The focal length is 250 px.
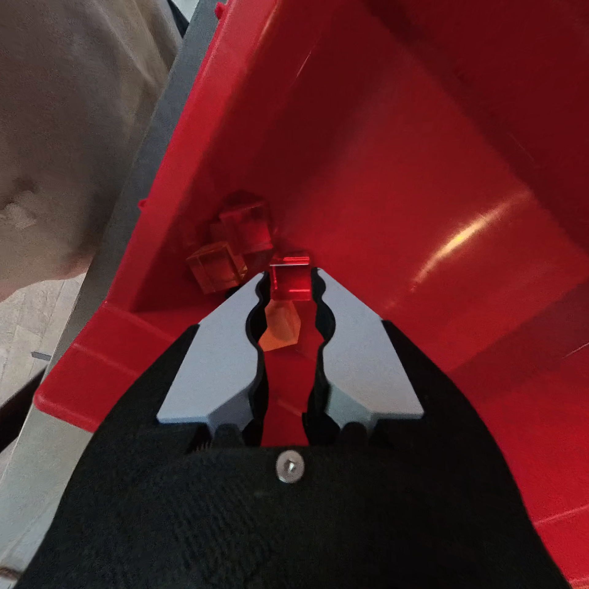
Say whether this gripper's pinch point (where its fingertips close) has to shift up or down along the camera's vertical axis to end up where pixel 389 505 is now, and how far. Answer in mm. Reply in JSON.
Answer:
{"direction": "down", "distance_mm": 52}

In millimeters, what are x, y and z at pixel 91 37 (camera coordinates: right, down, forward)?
(-101, -128, 123)

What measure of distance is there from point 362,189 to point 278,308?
0.09 metres

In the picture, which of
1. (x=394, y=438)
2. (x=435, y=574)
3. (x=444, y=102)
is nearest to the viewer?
(x=435, y=574)

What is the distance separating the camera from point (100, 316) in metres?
0.13

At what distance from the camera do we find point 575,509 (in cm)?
14.6

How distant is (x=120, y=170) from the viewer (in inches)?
6.68

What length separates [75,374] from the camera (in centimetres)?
10.6

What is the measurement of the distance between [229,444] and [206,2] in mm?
178

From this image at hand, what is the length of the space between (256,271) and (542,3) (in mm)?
157

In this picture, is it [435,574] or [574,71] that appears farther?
[574,71]

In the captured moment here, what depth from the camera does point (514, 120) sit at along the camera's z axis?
0.382 feet

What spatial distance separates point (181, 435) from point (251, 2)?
0.13 meters

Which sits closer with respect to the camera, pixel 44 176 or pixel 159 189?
pixel 159 189

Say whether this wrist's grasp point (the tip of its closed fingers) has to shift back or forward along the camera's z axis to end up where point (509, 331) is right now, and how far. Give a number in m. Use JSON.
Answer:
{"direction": "forward", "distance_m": 0.026}

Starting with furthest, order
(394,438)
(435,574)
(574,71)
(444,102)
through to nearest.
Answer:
(444,102)
(574,71)
(394,438)
(435,574)

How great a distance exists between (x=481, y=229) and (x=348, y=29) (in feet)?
0.41

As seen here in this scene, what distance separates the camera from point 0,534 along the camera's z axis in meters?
0.44

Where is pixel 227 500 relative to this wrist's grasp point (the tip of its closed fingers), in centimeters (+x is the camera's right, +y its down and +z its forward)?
(-1.1, 5.1, -10.8)

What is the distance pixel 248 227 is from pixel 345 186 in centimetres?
6.1

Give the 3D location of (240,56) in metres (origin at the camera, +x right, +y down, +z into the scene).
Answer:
(-0.018, -0.080, 0.083)

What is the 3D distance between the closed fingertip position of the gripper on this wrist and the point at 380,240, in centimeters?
6.0

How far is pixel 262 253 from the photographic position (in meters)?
0.16

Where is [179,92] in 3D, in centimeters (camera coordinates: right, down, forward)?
(-6.1, -10.6, 13.0)

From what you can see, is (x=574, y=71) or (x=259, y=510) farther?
(x=574, y=71)

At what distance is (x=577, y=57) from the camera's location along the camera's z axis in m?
0.08

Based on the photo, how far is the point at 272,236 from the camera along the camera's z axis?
0.15m
